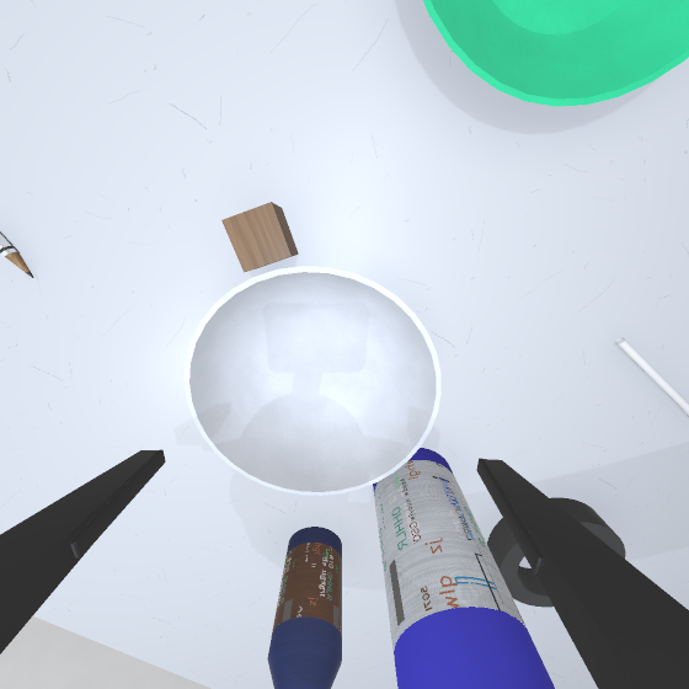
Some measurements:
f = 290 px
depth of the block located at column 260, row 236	6 inches.
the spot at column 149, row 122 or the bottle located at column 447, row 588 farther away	The spot at column 149, row 122.
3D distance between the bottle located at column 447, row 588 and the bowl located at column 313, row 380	5 inches.
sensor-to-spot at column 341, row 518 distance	11 inches.
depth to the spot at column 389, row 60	6 inches.
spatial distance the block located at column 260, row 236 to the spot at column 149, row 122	4 inches.
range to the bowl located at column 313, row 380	9 inches.
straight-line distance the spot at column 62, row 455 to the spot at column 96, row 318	5 inches.
